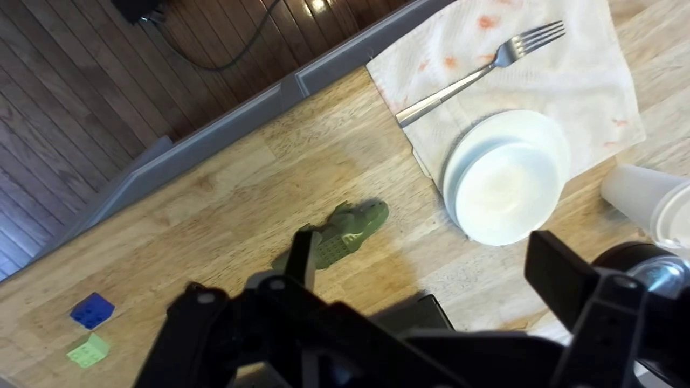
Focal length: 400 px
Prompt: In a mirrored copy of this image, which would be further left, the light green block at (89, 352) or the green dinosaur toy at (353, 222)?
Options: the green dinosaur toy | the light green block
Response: the green dinosaur toy

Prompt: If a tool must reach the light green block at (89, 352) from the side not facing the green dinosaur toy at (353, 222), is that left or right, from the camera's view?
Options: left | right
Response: left

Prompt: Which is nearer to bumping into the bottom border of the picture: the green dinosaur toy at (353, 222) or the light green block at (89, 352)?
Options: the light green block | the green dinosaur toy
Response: the light green block

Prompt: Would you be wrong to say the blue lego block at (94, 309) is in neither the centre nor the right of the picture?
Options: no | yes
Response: no

